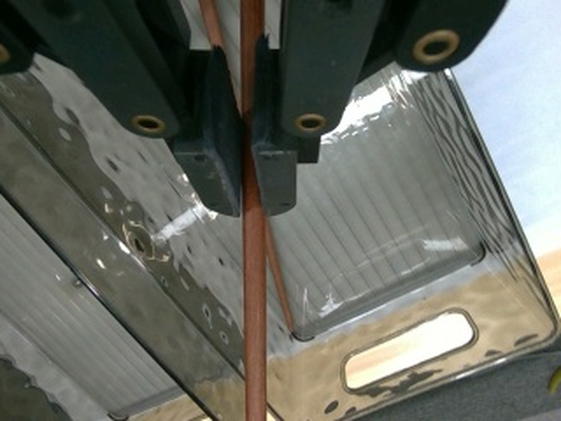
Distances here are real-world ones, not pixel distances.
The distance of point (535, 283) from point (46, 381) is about 34.4 cm.
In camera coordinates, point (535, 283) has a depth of 18.2 cm.
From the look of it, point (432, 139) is 21.9 cm from the camera.
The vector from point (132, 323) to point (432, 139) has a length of 19.3 cm.
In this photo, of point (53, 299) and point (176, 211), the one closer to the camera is point (176, 211).
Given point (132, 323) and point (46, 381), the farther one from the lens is point (46, 381).
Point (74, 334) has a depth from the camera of 29.7 cm.
